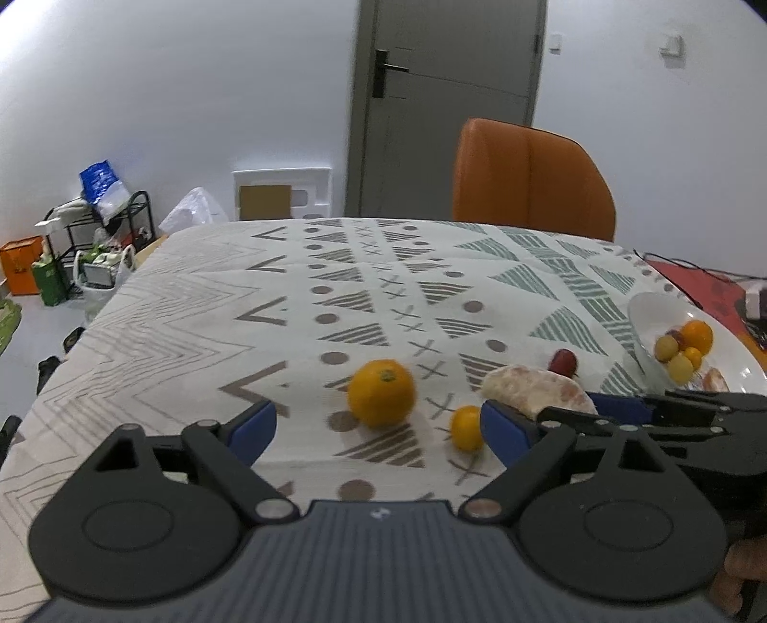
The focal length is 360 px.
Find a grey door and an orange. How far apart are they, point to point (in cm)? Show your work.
Grey door: pixel (446, 96), depth: about 137.3 cm
Orange: pixel (381, 393), depth: about 18.6 cm
Gap across the image: about 109.6 cm
Depth gap = 137.3 - 18.6 = 118.7 cm
Distance = sqrt(gap across the image^2 + depth gap^2) = sqrt(109.6^2 + 118.7^2) = 161.6 cm
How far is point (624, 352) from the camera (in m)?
0.270
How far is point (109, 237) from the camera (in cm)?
133.6
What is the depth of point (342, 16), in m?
1.104
